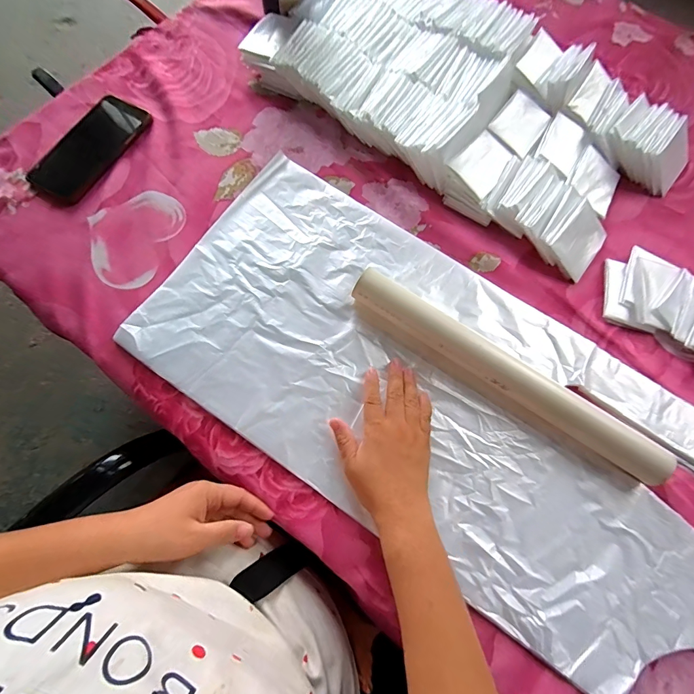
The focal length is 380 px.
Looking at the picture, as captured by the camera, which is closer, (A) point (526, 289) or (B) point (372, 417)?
(B) point (372, 417)

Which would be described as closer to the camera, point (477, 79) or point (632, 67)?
point (477, 79)

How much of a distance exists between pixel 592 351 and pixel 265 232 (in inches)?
15.86

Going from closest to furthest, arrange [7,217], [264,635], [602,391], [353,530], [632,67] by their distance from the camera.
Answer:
[264,635]
[353,530]
[602,391]
[7,217]
[632,67]

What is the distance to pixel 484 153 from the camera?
47.4 cm

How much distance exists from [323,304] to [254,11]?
1.581 feet

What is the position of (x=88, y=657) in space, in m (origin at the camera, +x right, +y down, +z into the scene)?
(-0.133, 0.160, 0.197)

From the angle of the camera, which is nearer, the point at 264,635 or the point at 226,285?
the point at 264,635

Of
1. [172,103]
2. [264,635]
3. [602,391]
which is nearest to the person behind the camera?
[264,635]

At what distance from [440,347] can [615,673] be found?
32.4 cm

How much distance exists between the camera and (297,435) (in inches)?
15.56

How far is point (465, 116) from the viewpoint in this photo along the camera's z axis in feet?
1.511

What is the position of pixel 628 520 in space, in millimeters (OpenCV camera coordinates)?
(279, 172, 378)

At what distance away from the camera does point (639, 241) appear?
0.478 m

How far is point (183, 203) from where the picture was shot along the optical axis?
47.1 centimetres

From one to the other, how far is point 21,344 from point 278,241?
952 mm

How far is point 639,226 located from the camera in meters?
0.487

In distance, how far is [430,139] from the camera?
457 millimetres

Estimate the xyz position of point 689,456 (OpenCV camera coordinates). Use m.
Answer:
(0.357, 0.114, 0.398)

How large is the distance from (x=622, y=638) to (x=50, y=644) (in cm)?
44.4

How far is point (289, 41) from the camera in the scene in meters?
0.504

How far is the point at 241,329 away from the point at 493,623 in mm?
383

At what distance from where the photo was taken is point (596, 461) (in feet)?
1.302
